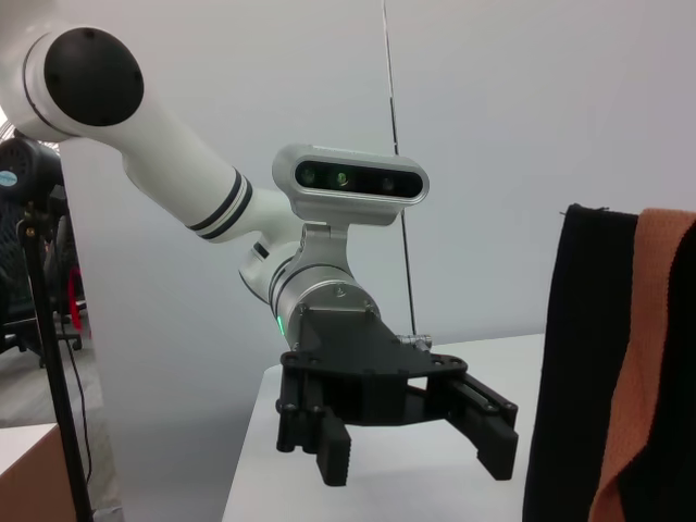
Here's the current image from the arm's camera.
Okay, the surface at 387,443 versus the surface at 146,115: which one's closer to the camera?
the surface at 146,115
Okay, the surface at 307,40 versus the surface at 289,469: which one's closer to the camera?
the surface at 289,469
Okay, the surface at 35,348 versus the surface at 253,163: which one's closer to the camera?
the surface at 253,163
Need depth of the surface at 276,207 from the camera. No need to be exact. Don't use digits.
fifty-six centimetres
Say how far the surface at 307,40 is from the surface at 35,348. No need to be exact. Don't use digits.
three hundred eighty centimetres
Please give distance of the surface at 289,469 from the surface at 146,115. No need to be exact. Don't use digits.
thirty-one centimetres
